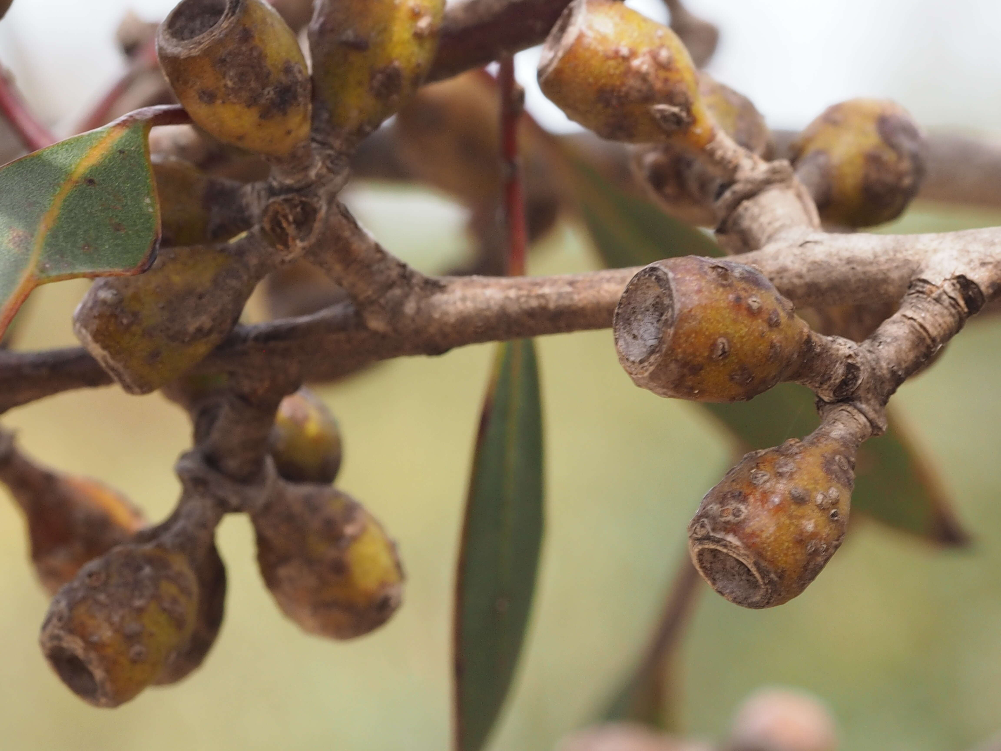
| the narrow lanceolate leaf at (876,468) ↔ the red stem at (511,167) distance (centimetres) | 3.8 |
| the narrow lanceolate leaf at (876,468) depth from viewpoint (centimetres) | 12.5 |
